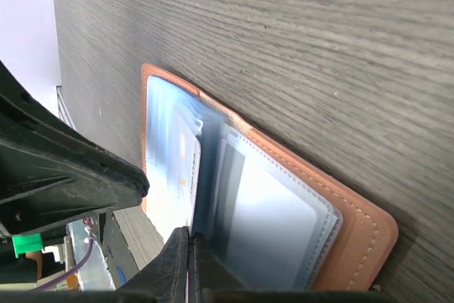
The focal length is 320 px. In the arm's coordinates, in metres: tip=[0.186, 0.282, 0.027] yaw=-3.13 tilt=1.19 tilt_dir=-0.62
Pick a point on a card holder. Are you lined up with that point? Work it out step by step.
Card holder: pixel (353, 260)
Spot straight below the gripper: (216, 231)
Error right in the image ≈ 0.075 m
Error up in the image ≈ 0.021 m (as if seen from straight overhead; perspective puts the point's pixel below the landing spot)
Image right, in the arm's axes = (cos(yaw), sin(yaw)) = (cos(-3.13), sin(-3.13)) = (-1.000, -0.012)
Image up, in the arm's axes = (-sin(yaw), cos(yaw)) = (0.012, -1.000)
Move = error right * image right + error up * image up = 0.075 * (-1.000, -0.012) + 0.021 * (0.012, -1.000) = (-0.075, -0.022) m
Goal = tip + move = (0.186, 0.282) + (-0.075, -0.022) = (0.111, 0.260) m
Length of the move = sqrt((-0.075)^2 + (-0.022)^2) = 0.078 m
Lined up (within 0.02 m)? 0.078 >= 0.02, so no
